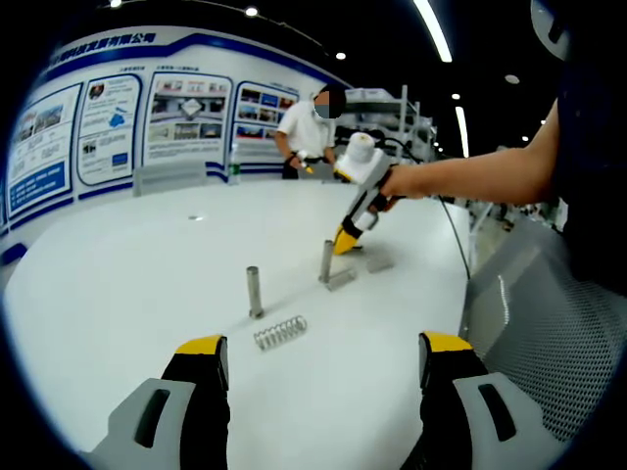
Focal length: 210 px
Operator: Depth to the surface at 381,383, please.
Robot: about 140 mm
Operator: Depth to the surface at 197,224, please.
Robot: about 434 mm
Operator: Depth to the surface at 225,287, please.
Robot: about 242 mm
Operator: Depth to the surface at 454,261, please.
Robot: about 387 mm
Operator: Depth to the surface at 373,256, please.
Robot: about 376 mm
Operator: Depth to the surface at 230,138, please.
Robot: about 2012 mm
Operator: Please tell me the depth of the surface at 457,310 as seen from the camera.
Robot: about 233 mm
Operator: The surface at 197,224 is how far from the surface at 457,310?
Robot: about 542 mm
